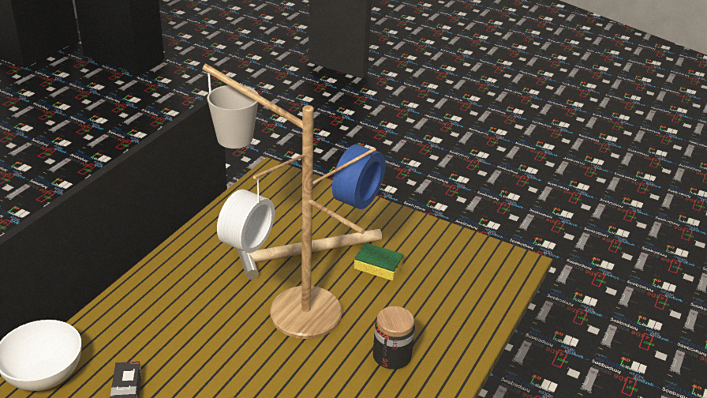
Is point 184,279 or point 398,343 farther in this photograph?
point 184,279

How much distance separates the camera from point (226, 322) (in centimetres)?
162.9

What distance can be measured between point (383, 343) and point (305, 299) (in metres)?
0.196

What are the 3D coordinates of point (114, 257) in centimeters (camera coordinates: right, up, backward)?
(-54.6, -13.4, -191.1)

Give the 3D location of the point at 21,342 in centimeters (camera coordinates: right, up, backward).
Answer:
(-60.1, -25.9, -151.8)

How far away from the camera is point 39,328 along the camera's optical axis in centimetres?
153.0

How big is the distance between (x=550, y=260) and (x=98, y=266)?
0.999 metres

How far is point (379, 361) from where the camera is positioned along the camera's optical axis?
154.4 cm

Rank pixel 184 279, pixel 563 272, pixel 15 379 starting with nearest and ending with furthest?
pixel 15 379 < pixel 184 279 < pixel 563 272

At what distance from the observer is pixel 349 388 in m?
1.509

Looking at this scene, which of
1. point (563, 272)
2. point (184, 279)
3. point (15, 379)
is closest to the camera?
point (15, 379)

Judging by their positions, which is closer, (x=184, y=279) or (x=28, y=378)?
(x=28, y=378)

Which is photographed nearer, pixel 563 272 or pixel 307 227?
pixel 307 227

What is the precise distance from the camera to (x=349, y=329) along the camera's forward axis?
1.627m

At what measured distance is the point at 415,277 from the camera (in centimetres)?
175.8

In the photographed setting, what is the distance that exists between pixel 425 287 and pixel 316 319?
25.0 cm

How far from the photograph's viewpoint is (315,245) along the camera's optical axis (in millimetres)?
1796

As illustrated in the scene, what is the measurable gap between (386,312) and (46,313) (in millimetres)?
747

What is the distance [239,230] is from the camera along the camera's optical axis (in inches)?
52.45

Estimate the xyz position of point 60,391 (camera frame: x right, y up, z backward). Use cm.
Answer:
(-51.6, -33.8, -147.6)

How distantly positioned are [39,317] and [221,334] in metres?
0.429

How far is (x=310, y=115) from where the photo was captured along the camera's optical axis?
1.381 metres

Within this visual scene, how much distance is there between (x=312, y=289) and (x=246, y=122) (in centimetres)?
44.3
